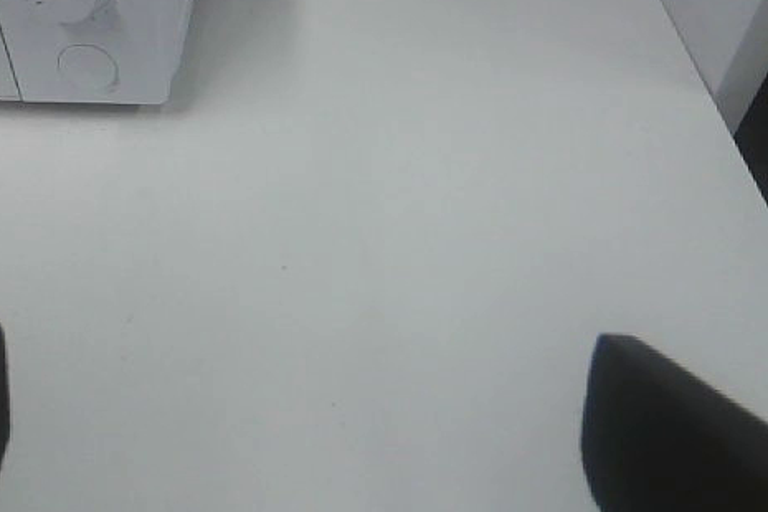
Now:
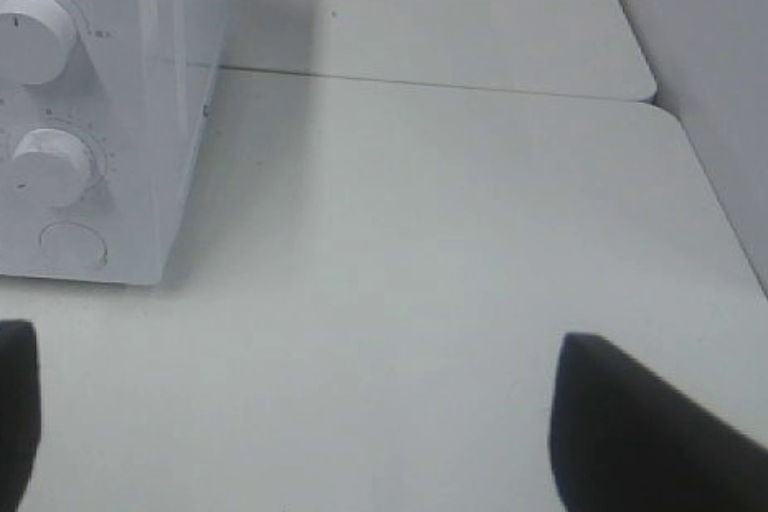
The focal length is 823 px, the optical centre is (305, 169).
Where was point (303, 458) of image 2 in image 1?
[299, 231]
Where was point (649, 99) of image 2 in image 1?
out of view
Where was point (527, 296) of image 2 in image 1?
[495, 104]
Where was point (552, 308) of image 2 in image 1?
[517, 112]
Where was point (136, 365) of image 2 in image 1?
[150, 170]
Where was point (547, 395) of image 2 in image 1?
[511, 177]
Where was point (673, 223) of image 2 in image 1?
[629, 42]
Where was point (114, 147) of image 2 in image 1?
out of view
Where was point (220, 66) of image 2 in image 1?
out of view
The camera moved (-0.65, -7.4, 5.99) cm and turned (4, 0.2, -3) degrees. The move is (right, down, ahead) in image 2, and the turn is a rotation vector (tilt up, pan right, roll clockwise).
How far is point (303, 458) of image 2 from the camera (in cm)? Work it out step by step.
Match in image 1: (299, 231)
Lens distortion: small
Corrected for the turn = (299, 231) rotated by (-4, -0.2, 3) degrees = (291, 289)
Shift in y = 289 - 458 = -169 px
Pixels from centre = 289 - 169 = 120 px
Depth = (focal length * move down - pixels from centre * move ahead) / shift = (823 * (-7.4) - 120 * 5.99) / (-169) = (-6090.2 - 718.8) / (-169) = -6809 / (-169) = 40.3 cm
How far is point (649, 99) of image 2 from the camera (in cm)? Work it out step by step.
Match in image 1: out of view, so can't triangulate
Estimated depth ~ 67.3 cm
